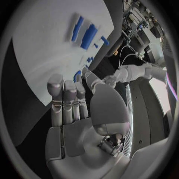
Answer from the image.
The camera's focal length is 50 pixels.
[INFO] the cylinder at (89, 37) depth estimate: 103 millimetres
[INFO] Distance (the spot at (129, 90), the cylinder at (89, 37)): 3340 millimetres
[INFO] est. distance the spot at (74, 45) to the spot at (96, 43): 128 millimetres
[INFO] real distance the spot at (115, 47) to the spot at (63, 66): 1475 millimetres
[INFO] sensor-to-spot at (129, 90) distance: 2381 millimetres
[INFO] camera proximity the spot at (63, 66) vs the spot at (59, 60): The spot at (59, 60)
